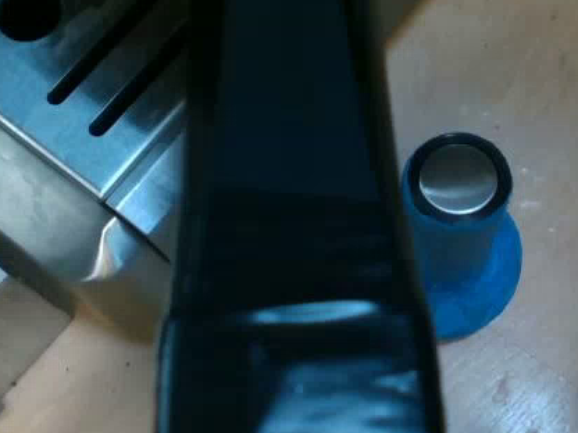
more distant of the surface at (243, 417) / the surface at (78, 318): the surface at (78, 318)
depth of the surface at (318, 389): 75 mm
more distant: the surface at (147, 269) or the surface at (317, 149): the surface at (147, 269)
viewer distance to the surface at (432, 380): 77 mm
